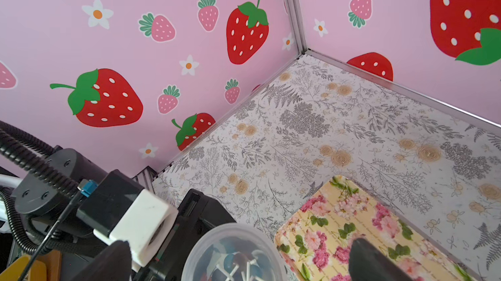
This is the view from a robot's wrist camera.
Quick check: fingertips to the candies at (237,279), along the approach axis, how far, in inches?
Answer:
Around 1.6 inches forward.
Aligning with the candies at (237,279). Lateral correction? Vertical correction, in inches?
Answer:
You'd go 0.0 inches left and 3.2 inches down.
